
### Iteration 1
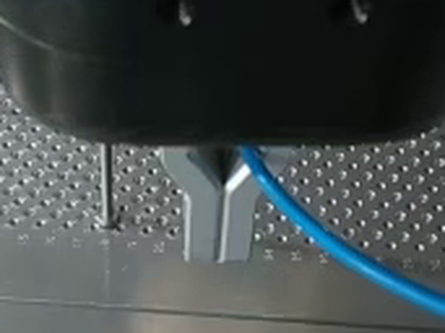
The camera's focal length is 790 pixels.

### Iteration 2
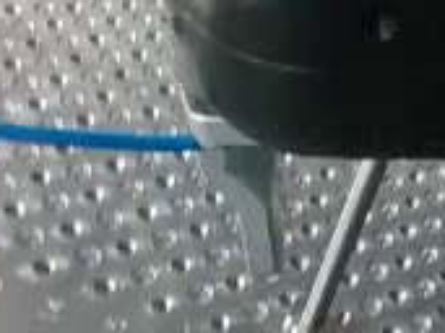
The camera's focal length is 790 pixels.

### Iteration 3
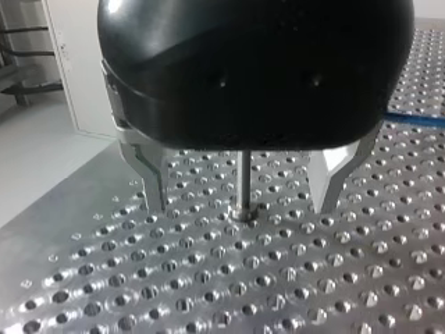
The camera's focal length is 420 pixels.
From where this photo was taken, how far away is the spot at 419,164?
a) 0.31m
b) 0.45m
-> a)
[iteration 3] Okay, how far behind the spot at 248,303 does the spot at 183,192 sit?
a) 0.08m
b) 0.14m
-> a)
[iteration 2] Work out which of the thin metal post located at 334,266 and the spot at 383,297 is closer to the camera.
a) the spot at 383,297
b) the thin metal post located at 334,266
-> b)
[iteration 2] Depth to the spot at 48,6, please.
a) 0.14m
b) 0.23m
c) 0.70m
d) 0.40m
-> d)
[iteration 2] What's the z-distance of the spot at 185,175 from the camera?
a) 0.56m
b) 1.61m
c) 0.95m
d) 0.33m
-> d)
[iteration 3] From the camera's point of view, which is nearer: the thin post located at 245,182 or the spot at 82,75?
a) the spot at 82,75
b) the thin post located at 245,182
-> b)
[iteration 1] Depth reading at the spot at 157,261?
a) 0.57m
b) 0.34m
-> a)
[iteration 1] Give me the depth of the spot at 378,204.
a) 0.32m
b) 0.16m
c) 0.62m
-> c)
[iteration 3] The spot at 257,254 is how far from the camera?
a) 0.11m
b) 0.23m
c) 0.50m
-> b)
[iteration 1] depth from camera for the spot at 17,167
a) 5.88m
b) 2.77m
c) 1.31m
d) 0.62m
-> d)
